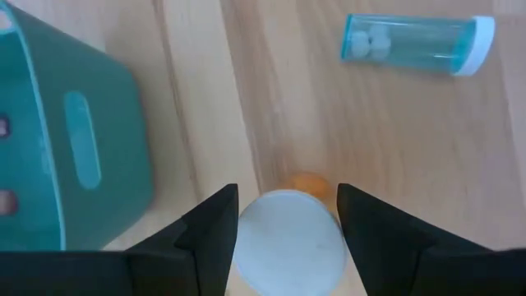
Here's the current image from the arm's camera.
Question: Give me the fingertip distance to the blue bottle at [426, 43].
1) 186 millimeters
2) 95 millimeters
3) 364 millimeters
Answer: 2) 95 millimeters

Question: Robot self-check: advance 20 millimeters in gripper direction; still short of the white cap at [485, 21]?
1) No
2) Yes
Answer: 2) Yes

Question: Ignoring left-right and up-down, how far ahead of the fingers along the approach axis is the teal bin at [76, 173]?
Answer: 15 millimeters

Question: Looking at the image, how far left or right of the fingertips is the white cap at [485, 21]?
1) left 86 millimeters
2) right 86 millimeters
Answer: 2) right 86 millimeters

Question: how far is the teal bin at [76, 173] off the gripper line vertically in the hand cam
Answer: Up 3 millimeters

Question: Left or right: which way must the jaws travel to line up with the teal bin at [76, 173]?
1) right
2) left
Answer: 2) left

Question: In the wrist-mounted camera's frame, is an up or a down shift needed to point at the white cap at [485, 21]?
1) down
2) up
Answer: 2) up

